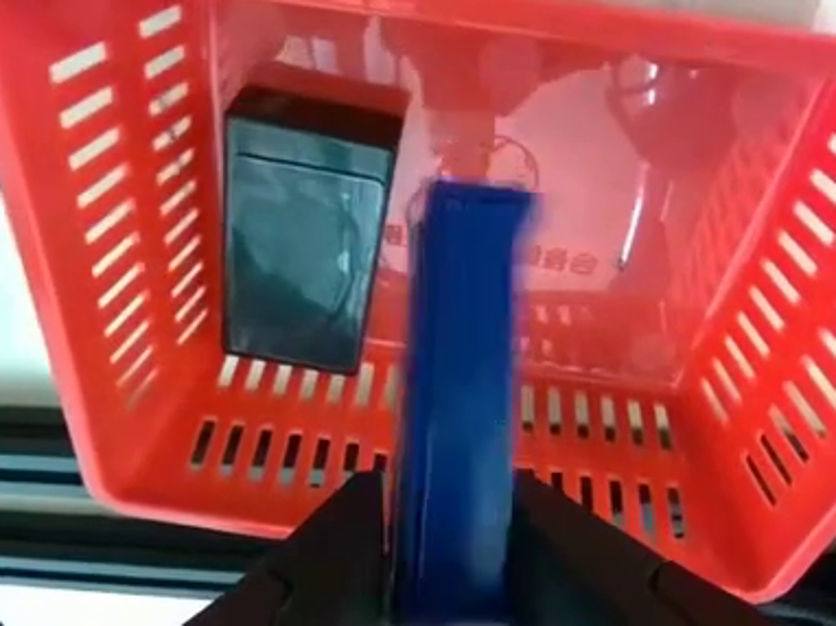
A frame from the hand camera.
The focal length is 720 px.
I'm about to grab the black block located at (303,241). How wide is it? The real-world width of the black block located at (303,241) is close to 3.2 cm.
From this vantage point, how far off is the black block located at (303,241)? The scene depth at the black block located at (303,241) is 15.1 cm.
How far from the camera would you say the red tray located at (128,285) is? The estimated depth of the red tray located at (128,285) from the camera is 14.3 cm.
Actual length of the black block located at (303,241), please. The span of the black block located at (303,241) along its longest direction is 6.0 cm.
I want to know how far the dark blue block located at (462,373) is from the camera. The distance between the camera and the dark blue block located at (462,373) comes out to 8.9 cm.
